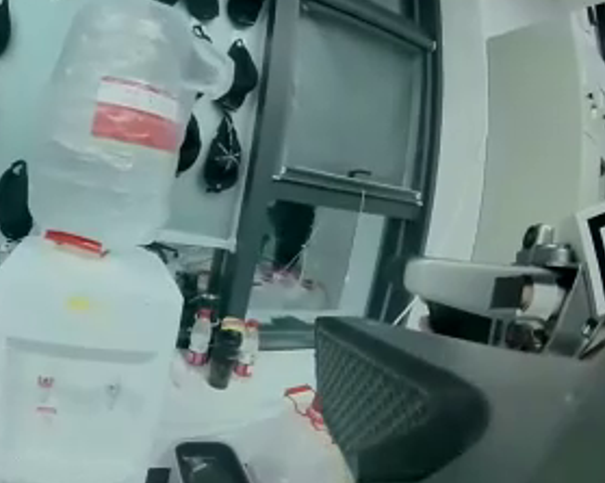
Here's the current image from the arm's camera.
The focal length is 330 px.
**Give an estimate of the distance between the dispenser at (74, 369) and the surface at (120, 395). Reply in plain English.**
The distance from the dispenser at (74, 369) to the surface at (120, 395) is 10 centimetres.

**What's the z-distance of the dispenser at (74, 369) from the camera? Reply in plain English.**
Looking through the camera, the dispenser at (74, 369) is about 44 centimetres away.

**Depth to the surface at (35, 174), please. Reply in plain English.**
The depth at the surface at (35, 174) is 39 centimetres.

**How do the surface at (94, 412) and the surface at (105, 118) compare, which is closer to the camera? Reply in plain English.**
Comparing the surface at (94, 412) with the surface at (105, 118), the nearer to the camera is the surface at (105, 118).

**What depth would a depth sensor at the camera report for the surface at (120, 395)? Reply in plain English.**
The surface at (120, 395) has a depth from the camera of 50 centimetres.

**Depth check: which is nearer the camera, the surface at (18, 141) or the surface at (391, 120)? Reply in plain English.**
Looking at the surface at (18, 141) and the surface at (391, 120), what sits nearer the lens is the surface at (18, 141).

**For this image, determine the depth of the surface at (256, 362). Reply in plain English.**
The surface at (256, 362) sits 128 centimetres from the camera.

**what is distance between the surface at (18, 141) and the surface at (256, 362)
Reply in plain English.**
Straight-line distance, the surface at (18, 141) to the surface at (256, 362): 120 centimetres.

